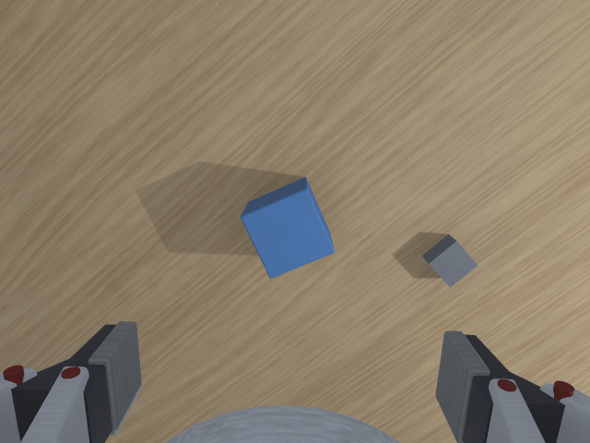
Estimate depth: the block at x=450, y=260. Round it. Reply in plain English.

The camera is 0.34 m from the block at x=450, y=260.

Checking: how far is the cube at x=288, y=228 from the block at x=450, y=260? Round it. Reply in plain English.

It comes to 0.14 m.

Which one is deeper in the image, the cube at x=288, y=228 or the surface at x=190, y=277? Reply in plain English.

The surface at x=190, y=277 is the more distant one.

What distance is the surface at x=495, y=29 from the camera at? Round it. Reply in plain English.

Around 0.31 m.

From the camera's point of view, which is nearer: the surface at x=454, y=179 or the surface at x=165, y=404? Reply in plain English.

The surface at x=454, y=179.

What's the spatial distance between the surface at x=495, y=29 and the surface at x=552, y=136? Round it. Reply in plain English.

Estimated: 0.09 m.

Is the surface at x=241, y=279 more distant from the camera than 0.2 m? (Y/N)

Y.

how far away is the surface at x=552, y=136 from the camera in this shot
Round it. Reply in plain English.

0.33 m or so.

